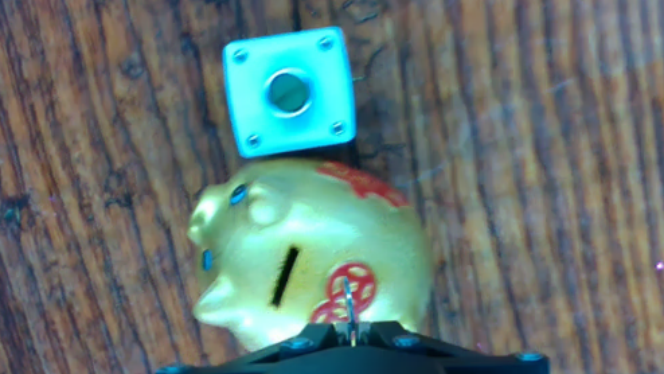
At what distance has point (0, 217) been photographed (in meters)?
0.462

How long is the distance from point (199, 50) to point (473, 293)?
27.6 centimetres

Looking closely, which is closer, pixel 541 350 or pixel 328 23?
pixel 328 23

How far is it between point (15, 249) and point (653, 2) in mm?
507

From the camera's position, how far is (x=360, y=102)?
45.0cm

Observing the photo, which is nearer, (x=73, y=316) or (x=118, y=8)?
(x=118, y=8)

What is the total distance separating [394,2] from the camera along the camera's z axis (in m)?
0.440

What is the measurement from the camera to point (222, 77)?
44.8 centimetres

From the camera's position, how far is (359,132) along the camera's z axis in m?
0.452

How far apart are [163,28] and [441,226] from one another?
9.91 inches

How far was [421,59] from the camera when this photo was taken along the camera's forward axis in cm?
44.5

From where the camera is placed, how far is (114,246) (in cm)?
46.6

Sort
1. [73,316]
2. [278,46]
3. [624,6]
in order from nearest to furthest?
[278,46] < [624,6] < [73,316]

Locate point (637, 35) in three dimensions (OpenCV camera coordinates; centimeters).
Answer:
(22.7, -11.2, 44.1)

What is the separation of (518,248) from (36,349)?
37.5 centimetres

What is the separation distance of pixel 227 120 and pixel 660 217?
1.105 ft

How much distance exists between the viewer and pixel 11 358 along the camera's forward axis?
47.8cm

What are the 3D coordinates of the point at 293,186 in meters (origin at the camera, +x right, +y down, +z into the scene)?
(-0.022, 0.000, 0.356)

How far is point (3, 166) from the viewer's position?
457mm

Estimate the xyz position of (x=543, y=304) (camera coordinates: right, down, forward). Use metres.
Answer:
(0.164, 0.091, 0.467)

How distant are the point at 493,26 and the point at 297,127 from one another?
0.572ft

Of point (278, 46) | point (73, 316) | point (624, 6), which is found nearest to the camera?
point (278, 46)
